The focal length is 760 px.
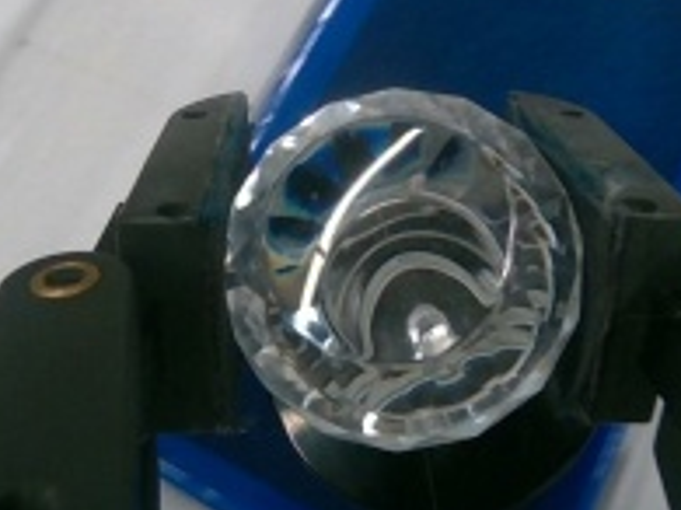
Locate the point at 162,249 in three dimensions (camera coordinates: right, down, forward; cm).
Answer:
(-1.9, -0.1, 8.0)

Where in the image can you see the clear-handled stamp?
[403, 291]

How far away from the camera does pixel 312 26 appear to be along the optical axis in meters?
0.149

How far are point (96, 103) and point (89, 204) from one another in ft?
0.081

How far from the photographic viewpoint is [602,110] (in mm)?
138

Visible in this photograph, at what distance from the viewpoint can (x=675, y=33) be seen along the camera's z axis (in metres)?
0.139

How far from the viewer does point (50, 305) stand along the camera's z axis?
73 mm

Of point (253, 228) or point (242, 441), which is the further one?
point (242, 441)

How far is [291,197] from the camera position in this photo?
0.090m

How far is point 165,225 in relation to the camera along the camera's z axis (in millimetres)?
79

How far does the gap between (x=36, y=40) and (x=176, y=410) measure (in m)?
0.128

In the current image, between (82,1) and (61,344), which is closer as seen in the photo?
(61,344)

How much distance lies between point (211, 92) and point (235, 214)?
0.087 m

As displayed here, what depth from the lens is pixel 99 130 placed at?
170 mm

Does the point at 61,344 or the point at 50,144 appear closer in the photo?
the point at 61,344

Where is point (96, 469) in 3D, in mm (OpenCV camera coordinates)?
(-18, 15, 55)

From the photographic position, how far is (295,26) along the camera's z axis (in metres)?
0.169

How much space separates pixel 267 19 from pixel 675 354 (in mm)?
122
